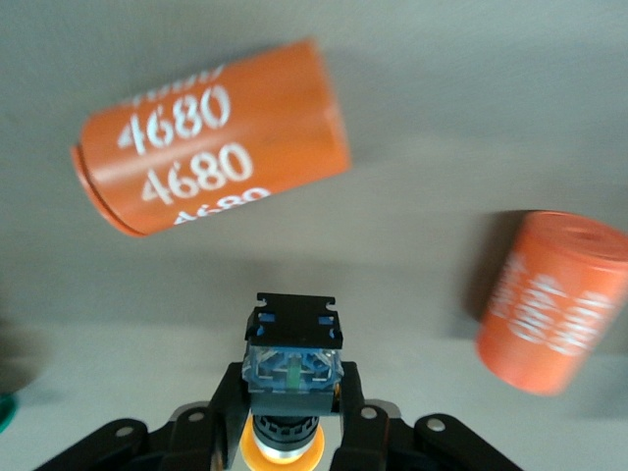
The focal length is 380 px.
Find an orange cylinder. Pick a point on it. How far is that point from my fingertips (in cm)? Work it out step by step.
Where the fingertips would meet: at (293, 383), depth ≈ 16.4 cm
Orange cylinder: at (559, 293), depth ≈ 16.0 cm
Forward = object depth − fingertip depth = 16.0 − 16.4 = -0.4 cm
Right of the fingertips ≈ 11.3 cm
Down from the fingertips ≈ -3.9 cm
Distance = √(forward² + right² + down²) = √((-0.4)² + 11.3² + (-3.9)²) = 12.0 cm
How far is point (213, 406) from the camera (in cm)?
12.3
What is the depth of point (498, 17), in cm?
13.7
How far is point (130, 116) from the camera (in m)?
0.113
